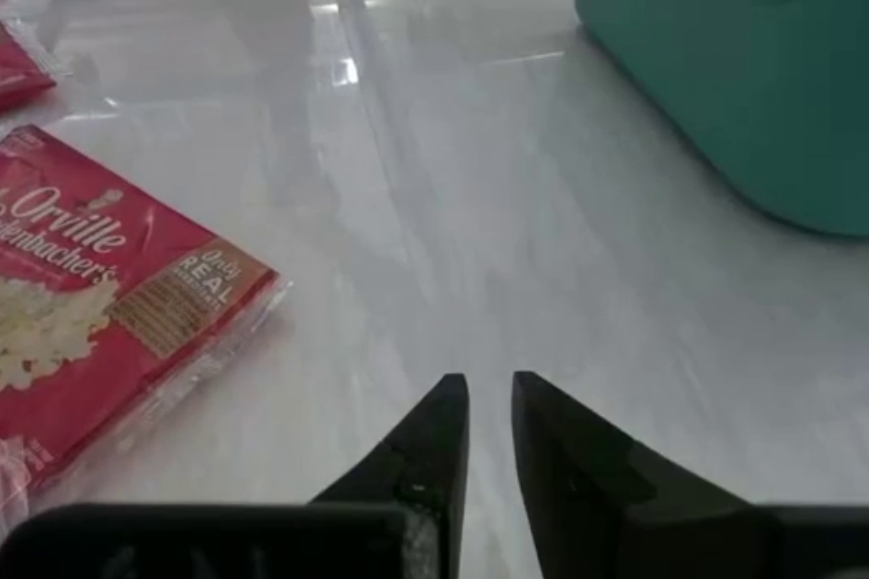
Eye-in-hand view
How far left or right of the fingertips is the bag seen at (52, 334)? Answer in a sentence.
The left/right displacement of the bag seen at (52, 334) relative to the tool tip is 5.1 inches left.
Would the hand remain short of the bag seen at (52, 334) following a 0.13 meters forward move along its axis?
No
